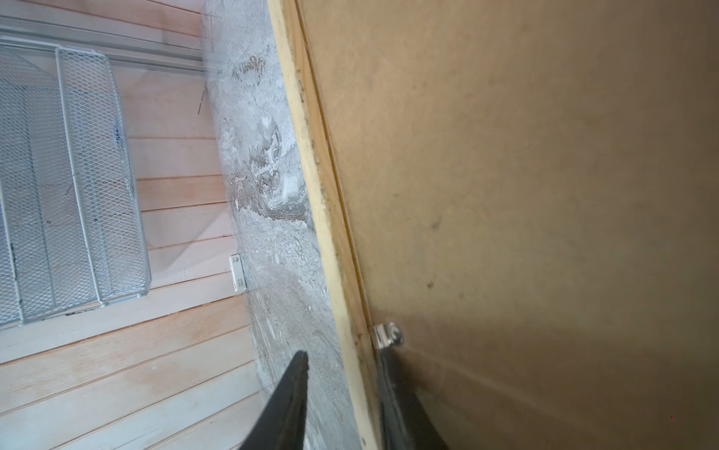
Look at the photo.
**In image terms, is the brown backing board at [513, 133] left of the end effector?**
no

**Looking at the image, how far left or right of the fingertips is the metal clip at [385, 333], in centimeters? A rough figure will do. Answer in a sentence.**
Centering the tool tip on the metal clip at [385, 333] calls for a sideways translation of 2 centimeters to the right.

